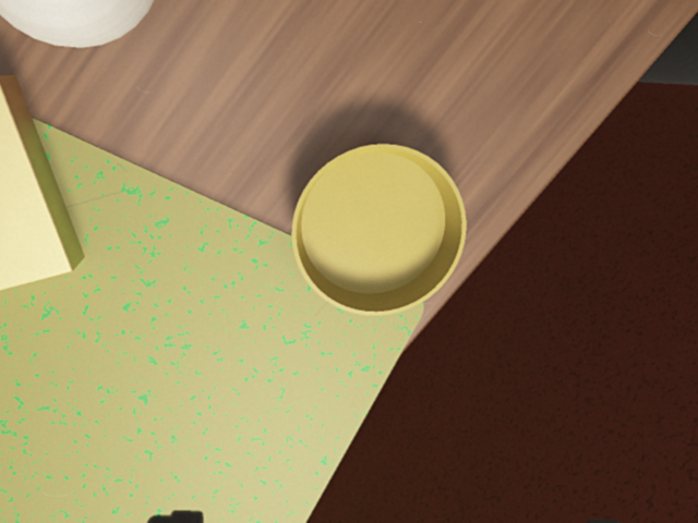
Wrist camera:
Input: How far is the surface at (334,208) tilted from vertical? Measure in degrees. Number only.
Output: 90
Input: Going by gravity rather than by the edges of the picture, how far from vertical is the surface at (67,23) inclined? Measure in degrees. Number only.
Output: 40
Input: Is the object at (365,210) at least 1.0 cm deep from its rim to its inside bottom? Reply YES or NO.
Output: YES
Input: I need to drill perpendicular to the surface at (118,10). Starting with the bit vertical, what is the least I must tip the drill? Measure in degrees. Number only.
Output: 61
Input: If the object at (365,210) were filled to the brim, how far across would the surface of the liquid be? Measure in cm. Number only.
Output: 7.5
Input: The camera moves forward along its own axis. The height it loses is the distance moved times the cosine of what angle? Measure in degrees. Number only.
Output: 19
